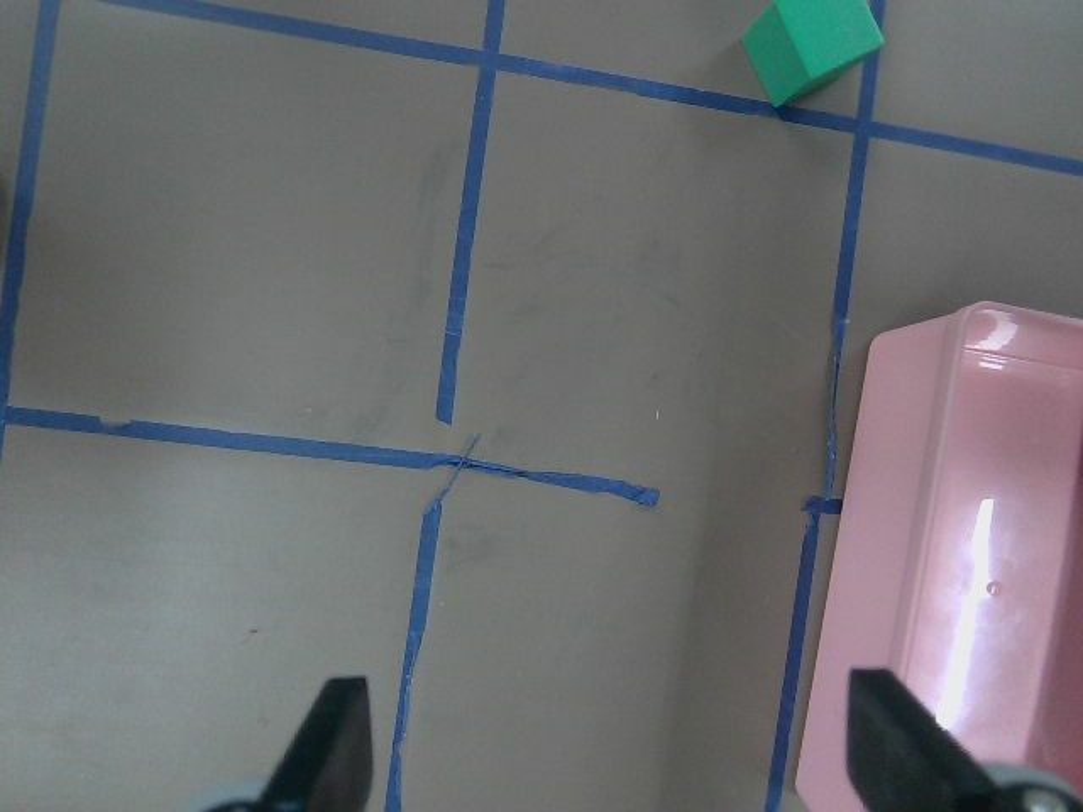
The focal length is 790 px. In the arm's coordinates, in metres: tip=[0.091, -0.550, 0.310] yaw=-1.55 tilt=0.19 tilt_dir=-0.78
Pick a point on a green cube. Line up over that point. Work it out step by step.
Green cube: at (802, 43)
Spot straight below the gripper: (499, 521)
Offset right in the image ≈ 0.170 m
Offset up in the image ≈ 0.266 m
Image right, in the arm's axes = (cos(yaw), sin(yaw)) = (cos(-1.55), sin(-1.55)) = (0.021, -1.000)
Image up, in the arm's axes = (-sin(yaw), cos(yaw)) = (1.000, 0.021)
Move = offset right × image right + offset up × image up = 0.170 × (0.021, -1.000) + 0.266 × (1.000, 0.021) = (0.270, -0.164) m
New position = tip + move = (0.091, -0.550) + (0.270, -0.164) = (0.361, -0.714) m
Length of the move = √(0.270² + (-0.164)²) = 0.316 m
Lined up already (within 0.02 m)? 0.316 ≥ 0.02, so no
